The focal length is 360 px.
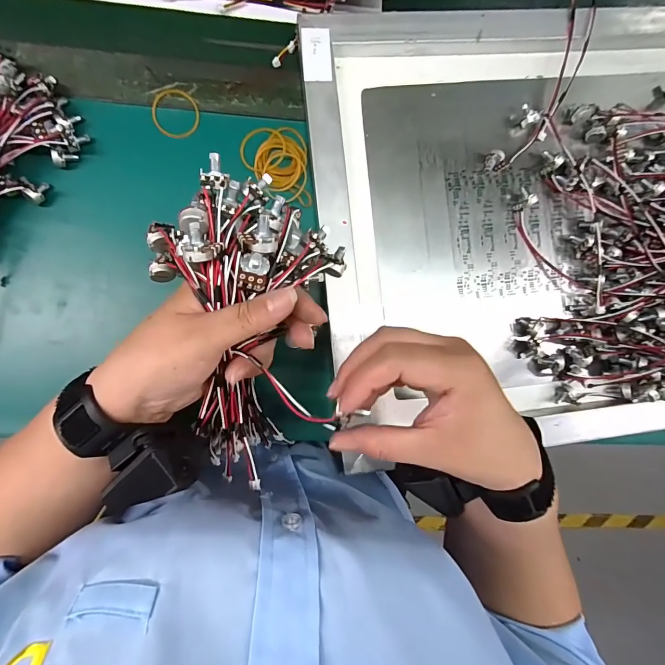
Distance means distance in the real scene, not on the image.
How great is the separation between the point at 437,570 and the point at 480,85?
1.374ft

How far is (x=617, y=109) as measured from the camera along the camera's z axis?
1.205 feet

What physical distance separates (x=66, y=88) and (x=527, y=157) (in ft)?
1.451

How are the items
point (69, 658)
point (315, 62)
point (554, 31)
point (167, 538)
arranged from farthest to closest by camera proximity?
point (554, 31) → point (315, 62) → point (167, 538) → point (69, 658)

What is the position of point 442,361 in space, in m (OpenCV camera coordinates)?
(0.057, 0.014, 0.194)

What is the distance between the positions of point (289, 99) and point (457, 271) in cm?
23.3

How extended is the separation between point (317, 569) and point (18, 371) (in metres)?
0.306

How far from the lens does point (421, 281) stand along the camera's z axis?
1.182ft

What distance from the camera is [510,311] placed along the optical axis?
378 mm

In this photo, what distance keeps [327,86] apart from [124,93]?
0.609 feet

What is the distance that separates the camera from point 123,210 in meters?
0.308

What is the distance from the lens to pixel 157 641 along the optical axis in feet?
0.497

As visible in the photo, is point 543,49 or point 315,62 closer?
point 315,62

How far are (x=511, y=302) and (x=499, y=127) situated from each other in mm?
178

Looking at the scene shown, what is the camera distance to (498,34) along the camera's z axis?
1.099 feet

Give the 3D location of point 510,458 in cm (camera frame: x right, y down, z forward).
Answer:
(10.5, 7.3, 22.5)

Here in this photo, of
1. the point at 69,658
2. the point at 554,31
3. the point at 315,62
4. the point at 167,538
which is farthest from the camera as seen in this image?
the point at 554,31

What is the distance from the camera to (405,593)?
0.636 ft

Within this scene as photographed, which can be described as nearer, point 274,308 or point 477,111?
point 274,308

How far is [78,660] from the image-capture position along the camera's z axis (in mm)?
143

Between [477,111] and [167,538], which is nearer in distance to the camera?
[167,538]

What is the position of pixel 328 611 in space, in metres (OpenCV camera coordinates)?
(-0.003, 0.133, 0.181)

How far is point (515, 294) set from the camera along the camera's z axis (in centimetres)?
37.2
